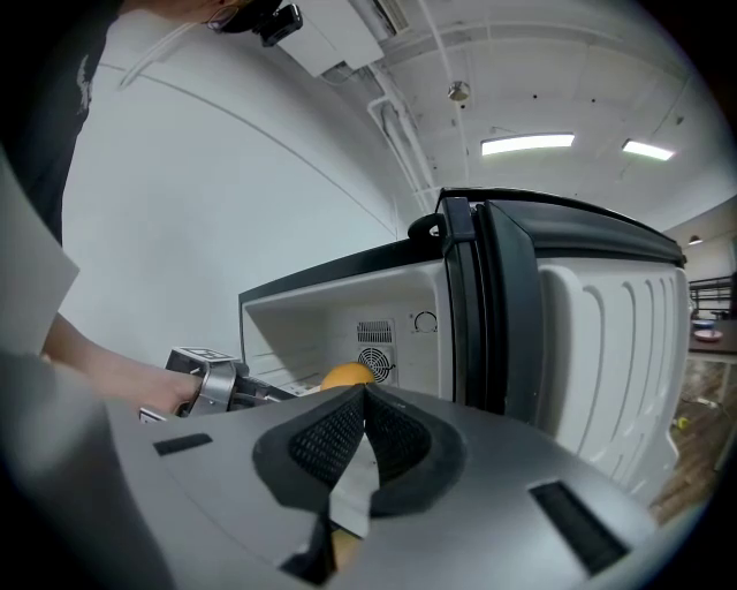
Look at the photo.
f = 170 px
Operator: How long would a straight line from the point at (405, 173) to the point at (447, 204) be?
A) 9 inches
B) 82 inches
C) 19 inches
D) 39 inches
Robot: B
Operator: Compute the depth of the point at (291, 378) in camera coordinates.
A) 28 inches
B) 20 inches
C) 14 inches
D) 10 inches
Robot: C
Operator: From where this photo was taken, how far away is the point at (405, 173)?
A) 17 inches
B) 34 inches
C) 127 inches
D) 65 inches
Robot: D
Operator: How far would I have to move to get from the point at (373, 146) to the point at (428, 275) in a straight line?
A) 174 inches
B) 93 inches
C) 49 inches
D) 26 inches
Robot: B
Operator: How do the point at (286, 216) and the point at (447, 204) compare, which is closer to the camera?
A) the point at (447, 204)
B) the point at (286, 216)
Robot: A
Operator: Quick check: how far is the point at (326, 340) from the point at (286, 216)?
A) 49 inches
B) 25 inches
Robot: B
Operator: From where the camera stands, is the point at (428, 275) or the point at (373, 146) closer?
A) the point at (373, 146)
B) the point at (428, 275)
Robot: B
